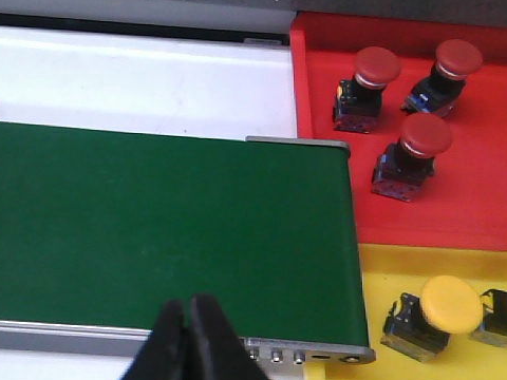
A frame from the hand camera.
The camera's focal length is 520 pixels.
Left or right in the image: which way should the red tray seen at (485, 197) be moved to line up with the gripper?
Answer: left
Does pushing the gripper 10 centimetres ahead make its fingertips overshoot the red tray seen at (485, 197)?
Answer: No.
